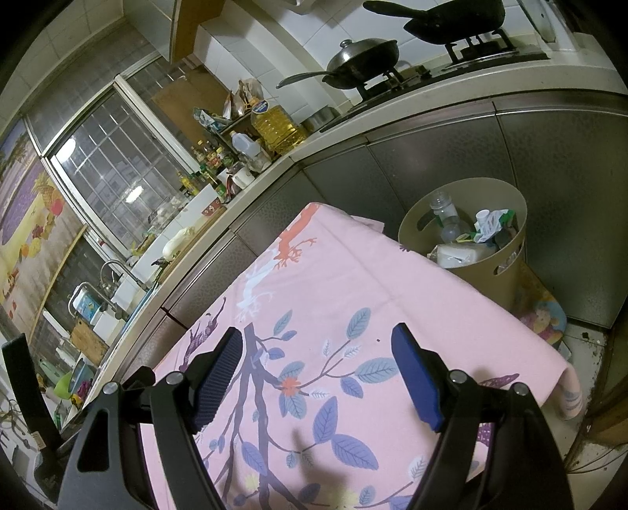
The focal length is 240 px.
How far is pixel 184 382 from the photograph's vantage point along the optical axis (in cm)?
7.0

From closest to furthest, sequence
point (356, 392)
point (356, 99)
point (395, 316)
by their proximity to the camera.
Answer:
1. point (356, 392)
2. point (395, 316)
3. point (356, 99)

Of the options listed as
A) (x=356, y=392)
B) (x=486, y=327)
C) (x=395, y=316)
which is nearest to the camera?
(x=486, y=327)

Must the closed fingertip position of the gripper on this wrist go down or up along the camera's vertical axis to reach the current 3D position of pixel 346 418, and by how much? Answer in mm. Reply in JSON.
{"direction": "down", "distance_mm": 105}

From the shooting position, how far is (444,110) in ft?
1.160

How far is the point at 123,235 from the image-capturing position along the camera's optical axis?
111.7 cm

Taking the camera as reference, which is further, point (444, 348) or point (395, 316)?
point (395, 316)

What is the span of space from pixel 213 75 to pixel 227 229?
123.2 centimetres

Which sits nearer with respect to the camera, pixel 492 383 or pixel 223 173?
pixel 492 383

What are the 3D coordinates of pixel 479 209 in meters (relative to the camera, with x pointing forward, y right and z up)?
(0.342, 0.287, 0.103)

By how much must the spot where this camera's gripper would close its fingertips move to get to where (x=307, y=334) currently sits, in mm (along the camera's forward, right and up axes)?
(174, -12, -49)

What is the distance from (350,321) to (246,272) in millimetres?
391

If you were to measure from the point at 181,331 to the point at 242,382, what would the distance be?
589mm

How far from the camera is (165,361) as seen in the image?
57.7cm

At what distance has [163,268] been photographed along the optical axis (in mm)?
1016

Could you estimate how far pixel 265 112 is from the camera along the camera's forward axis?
0.911m

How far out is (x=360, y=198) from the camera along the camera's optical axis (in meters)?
0.812

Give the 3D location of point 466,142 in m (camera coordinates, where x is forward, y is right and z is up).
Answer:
(0.377, 0.311, 0.259)

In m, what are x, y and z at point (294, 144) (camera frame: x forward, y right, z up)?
(1.059, -0.101, 0.599)

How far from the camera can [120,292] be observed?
39.86 inches

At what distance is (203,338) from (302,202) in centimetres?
64.9

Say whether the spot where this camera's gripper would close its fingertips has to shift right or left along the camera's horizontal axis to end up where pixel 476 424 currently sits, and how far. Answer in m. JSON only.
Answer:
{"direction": "right", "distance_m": 0.046}

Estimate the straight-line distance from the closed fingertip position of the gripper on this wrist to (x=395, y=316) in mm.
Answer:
136

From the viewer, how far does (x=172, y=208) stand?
113.9 centimetres

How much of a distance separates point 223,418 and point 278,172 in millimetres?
824

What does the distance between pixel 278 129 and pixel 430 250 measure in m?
0.949

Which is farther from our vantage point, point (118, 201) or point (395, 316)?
point (118, 201)
